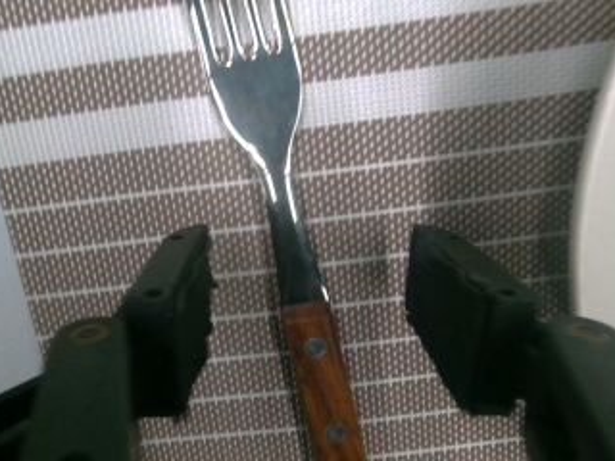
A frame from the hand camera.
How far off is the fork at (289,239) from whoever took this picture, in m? 0.114m
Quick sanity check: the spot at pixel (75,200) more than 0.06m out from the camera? Yes
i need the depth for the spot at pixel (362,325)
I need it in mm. 124mm
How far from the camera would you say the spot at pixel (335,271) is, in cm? 11.9cm
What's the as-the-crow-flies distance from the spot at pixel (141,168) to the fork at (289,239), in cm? 4.4cm
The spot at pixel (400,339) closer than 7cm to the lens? No
